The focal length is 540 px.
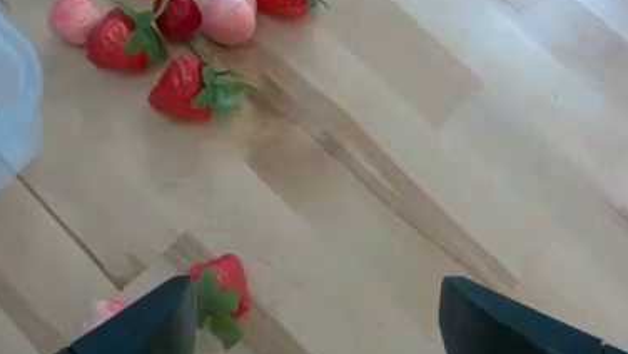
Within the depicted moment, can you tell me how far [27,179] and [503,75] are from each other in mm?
261

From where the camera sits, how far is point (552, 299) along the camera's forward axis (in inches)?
10.84

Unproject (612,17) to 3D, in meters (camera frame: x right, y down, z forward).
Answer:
(0.179, -0.095, 0.342)

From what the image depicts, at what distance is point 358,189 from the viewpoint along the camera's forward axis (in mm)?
281

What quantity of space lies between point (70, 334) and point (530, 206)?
23.7 centimetres

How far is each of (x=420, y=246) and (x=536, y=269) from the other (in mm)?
61

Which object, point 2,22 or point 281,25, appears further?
point 281,25

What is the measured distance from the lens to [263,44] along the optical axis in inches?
11.92

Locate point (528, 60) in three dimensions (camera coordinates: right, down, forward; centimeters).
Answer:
(12.2, -6.6, 32.3)

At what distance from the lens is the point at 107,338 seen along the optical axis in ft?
0.241

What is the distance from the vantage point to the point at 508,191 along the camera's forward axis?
0.293 metres

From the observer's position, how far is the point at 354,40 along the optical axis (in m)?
0.311

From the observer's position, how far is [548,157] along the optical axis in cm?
30.3

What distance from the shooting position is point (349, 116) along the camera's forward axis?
29.5cm

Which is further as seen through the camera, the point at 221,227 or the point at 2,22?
the point at 221,227

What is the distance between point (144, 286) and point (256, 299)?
5.3 centimetres

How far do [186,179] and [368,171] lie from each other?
0.306ft

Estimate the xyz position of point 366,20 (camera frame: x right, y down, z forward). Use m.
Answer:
(0.029, -0.088, 0.317)

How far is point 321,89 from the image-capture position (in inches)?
11.73

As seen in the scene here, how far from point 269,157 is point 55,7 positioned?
13.2 centimetres
